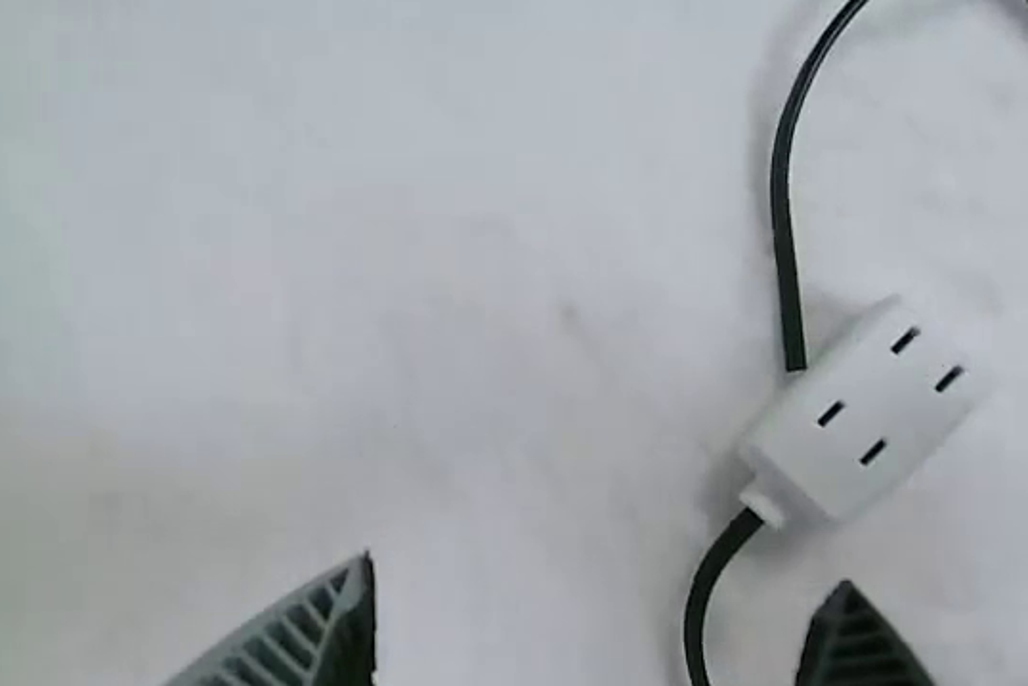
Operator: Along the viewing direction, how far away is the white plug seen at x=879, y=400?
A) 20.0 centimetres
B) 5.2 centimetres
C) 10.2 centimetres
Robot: A)
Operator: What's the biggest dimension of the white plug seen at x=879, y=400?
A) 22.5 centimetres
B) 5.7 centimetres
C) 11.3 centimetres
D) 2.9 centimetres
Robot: B)
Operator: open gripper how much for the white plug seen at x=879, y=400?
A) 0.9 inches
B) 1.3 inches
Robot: B)
